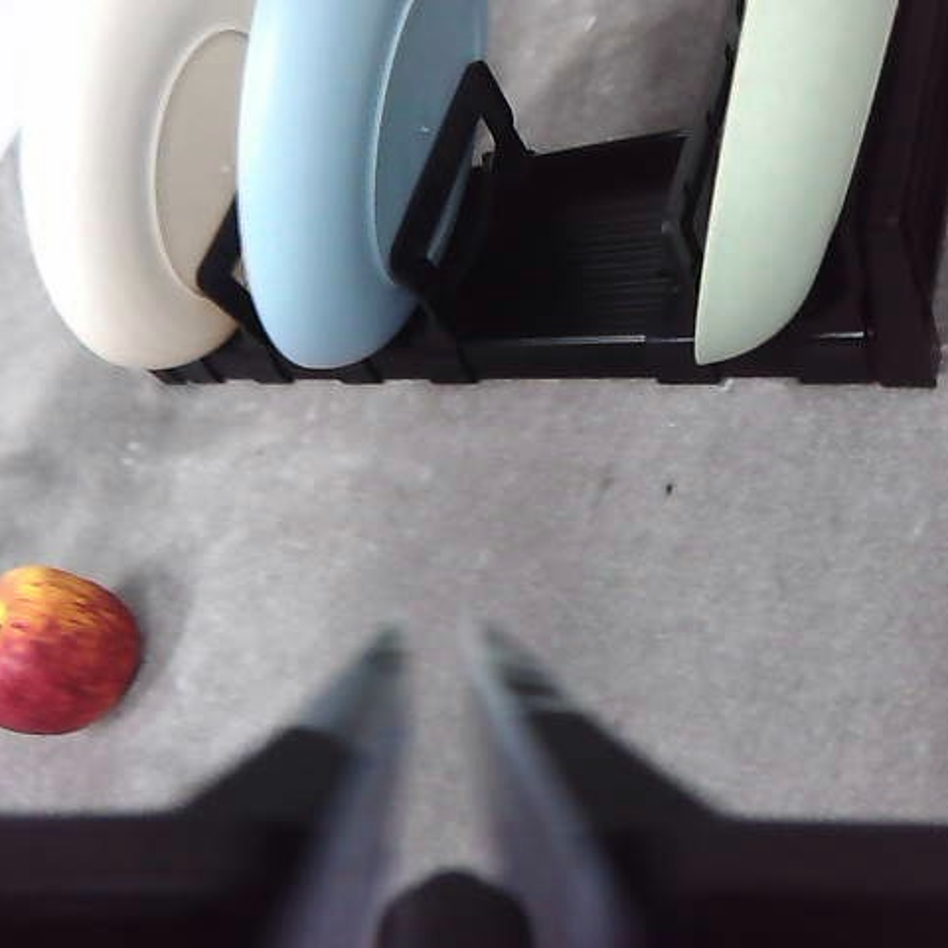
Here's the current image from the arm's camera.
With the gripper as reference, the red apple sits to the left.
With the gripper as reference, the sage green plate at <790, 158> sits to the right.
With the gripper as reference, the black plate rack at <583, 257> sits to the right.
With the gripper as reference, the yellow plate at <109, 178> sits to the left.
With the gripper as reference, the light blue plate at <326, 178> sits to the left.
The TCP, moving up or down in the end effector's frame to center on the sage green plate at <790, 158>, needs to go 6.6 centimeters up.
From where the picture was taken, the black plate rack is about 38.7 centimeters away.
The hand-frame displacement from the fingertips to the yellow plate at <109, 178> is 12.7 centimeters left, 5.3 centimeters up and 24.7 centimeters forward.
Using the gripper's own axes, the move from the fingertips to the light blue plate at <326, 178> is 3.4 centimeters left, 5.7 centimeters up and 17.4 centimeters forward.
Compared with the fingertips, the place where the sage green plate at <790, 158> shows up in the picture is higher.
